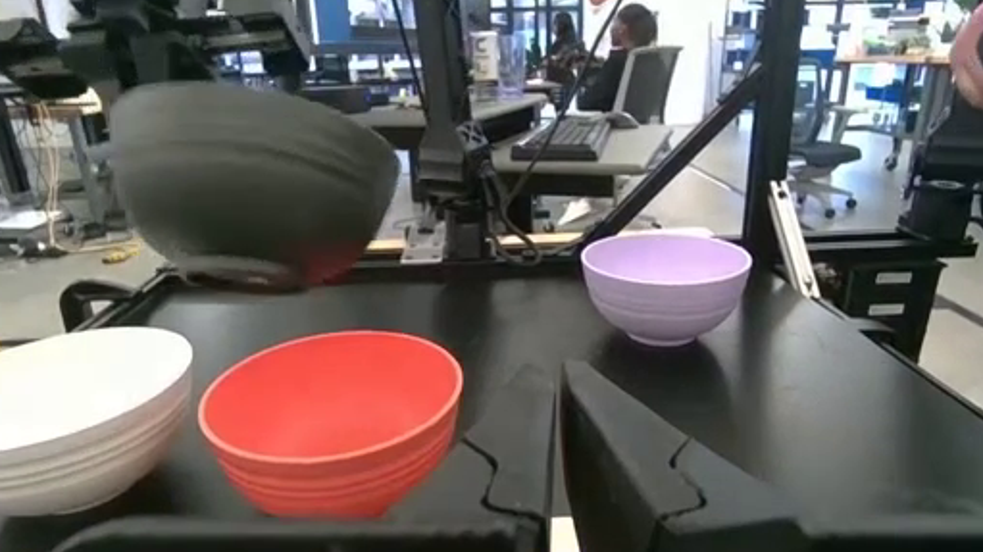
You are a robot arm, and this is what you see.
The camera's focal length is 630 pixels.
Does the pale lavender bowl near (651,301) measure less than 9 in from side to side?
Yes

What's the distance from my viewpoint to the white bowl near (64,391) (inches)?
16.8

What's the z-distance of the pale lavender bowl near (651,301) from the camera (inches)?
20.4

